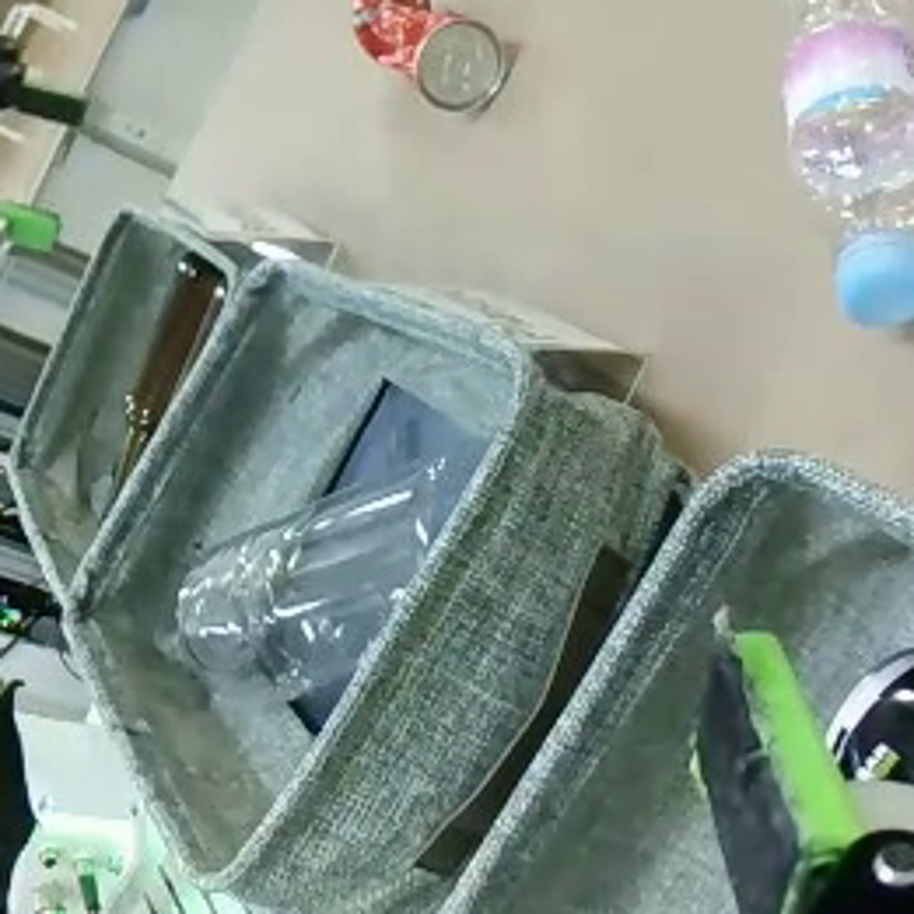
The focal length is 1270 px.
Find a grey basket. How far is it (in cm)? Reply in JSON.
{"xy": [295, 821], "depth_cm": 39.8}
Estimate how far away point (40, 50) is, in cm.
231.8
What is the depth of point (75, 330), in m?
0.933
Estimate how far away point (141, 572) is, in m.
0.666
